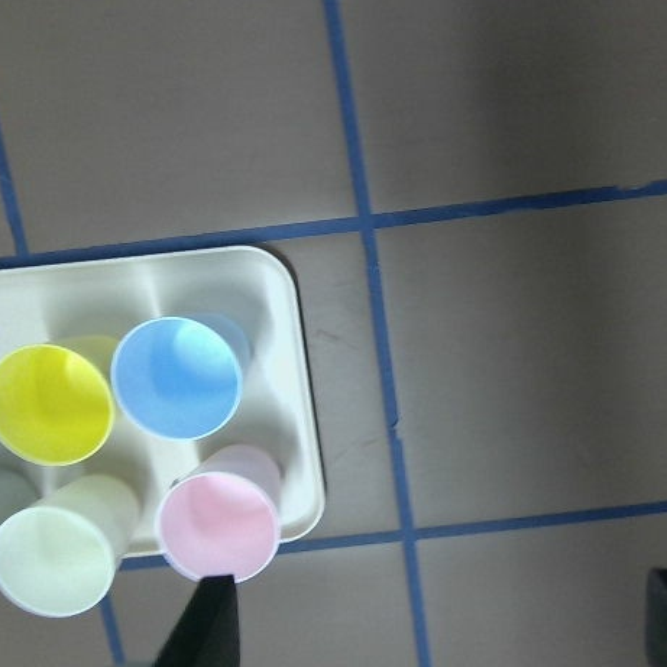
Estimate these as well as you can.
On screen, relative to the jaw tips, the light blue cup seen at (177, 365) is higher.
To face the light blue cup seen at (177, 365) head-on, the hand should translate 5.9 inches left and 0.5 inches up.
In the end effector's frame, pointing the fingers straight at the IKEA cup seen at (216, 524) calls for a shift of 4.9 inches left and 3.5 inches down.
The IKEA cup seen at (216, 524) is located 12.0 inches from the end effector's fingertips.
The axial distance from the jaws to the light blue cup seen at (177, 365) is 10.9 inches.
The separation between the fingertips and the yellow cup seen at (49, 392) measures 14.3 inches.
